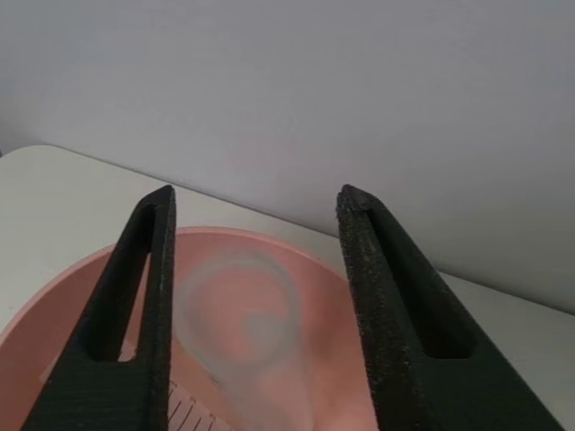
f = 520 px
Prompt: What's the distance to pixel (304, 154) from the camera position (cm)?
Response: 25.2 cm

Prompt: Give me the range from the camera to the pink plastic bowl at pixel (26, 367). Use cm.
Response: 16.5 cm

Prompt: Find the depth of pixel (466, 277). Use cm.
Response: 29.9 cm

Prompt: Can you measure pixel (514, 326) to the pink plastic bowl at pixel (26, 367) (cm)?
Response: 23.5 cm

